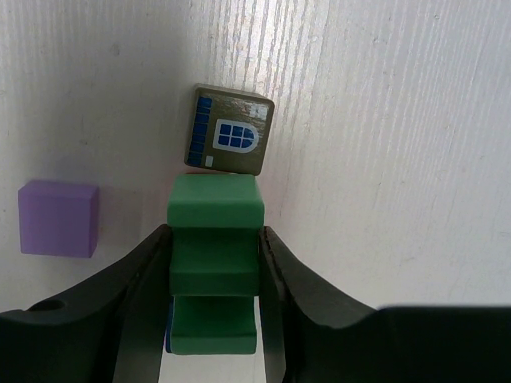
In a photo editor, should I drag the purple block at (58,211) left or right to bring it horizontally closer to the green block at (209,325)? right
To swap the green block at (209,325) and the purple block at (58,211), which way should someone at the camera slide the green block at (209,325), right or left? left
